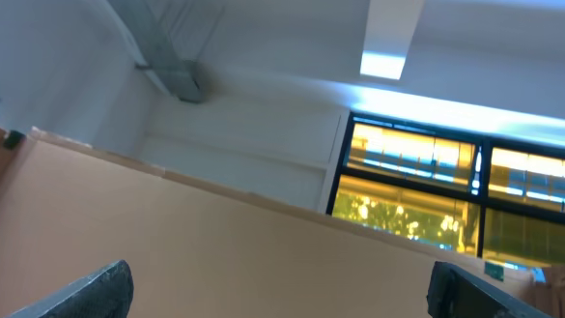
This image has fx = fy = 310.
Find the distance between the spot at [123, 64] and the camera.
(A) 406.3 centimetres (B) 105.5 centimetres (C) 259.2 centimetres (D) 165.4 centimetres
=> C
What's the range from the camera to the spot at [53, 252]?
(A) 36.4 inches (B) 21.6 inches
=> A
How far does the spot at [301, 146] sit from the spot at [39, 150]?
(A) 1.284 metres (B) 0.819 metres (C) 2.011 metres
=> C
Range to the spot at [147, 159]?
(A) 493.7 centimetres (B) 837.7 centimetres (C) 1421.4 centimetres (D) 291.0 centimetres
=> D
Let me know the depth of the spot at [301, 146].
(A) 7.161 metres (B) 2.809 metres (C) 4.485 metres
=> B
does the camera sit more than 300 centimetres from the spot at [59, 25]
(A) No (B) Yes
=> A
